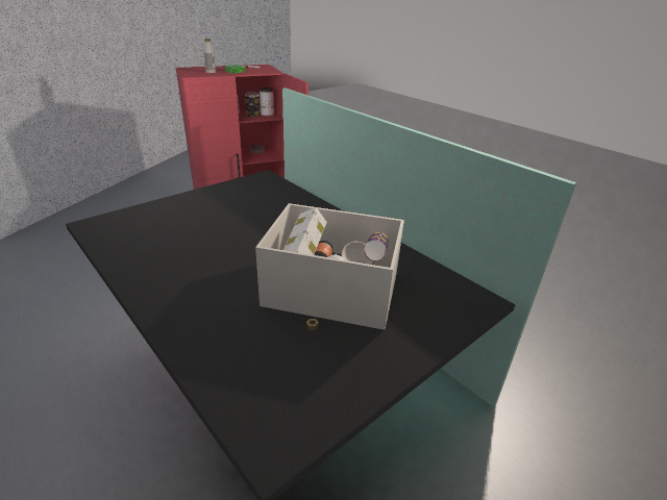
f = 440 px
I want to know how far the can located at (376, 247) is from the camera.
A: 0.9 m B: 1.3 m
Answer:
B: 1.3 m
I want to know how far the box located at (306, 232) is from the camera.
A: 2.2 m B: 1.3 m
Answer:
B: 1.3 m
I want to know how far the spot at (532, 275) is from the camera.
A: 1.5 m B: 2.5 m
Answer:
A: 1.5 m
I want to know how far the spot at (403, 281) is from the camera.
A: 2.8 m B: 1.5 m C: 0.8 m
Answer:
B: 1.5 m
